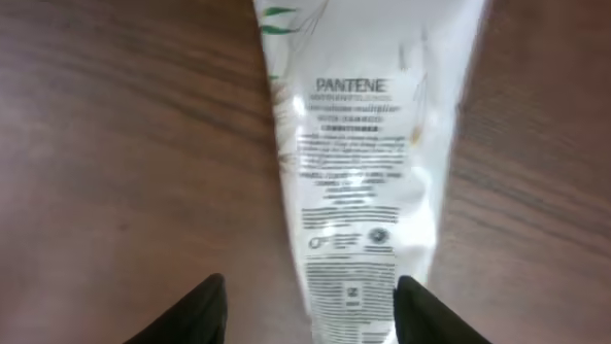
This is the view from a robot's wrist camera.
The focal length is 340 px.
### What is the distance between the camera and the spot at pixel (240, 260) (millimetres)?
182 millimeters

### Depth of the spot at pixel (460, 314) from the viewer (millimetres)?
207 millimeters

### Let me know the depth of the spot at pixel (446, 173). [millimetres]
157 millimeters

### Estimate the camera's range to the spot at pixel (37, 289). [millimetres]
190 millimeters

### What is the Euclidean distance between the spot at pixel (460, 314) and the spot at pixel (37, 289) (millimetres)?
251 millimeters

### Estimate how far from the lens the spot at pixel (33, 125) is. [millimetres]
142 millimeters

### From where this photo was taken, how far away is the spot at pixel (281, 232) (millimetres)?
173 millimeters

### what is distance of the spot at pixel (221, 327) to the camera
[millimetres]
90 millimeters

